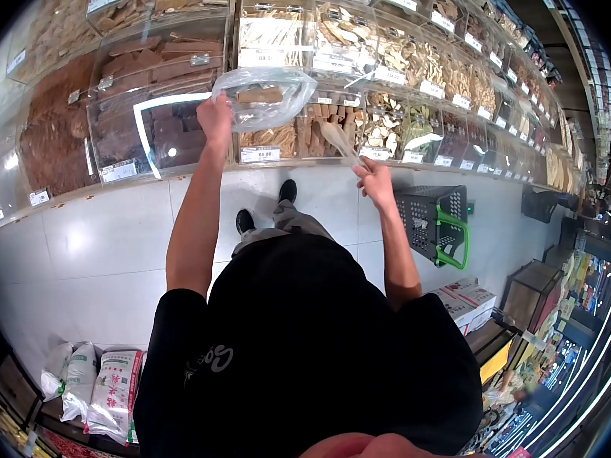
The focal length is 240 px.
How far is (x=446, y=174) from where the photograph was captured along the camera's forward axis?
163.9cm

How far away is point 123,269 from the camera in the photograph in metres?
1.14

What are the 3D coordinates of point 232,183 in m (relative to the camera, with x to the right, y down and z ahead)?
(-0.415, -0.263, 1.284)

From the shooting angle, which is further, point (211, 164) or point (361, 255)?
point (361, 255)

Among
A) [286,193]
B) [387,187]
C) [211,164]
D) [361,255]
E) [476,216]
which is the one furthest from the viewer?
[476,216]

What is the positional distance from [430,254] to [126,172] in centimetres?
135.5

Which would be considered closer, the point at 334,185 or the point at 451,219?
the point at 451,219

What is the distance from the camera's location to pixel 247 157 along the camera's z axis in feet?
1.86

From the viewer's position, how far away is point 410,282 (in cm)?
42.6

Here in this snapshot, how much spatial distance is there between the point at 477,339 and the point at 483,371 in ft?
1.15

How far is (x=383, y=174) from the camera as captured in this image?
468 mm

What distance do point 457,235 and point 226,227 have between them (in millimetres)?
1506

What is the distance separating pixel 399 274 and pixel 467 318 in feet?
5.87

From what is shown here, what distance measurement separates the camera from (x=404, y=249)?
1.452ft

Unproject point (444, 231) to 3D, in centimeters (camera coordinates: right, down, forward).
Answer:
(93.9, 0.5, 139.0)

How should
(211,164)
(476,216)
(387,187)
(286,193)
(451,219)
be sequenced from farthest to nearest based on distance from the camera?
(476,216), (286,193), (451,219), (387,187), (211,164)

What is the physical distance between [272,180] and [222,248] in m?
0.51

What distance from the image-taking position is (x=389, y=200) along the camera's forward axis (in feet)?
1.48

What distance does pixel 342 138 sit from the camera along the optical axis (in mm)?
543

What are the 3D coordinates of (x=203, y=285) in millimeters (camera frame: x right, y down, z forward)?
(-153, 84, 325)

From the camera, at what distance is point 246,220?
1.32 m

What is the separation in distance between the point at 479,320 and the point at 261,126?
2.38 metres

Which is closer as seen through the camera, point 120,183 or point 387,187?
point 387,187
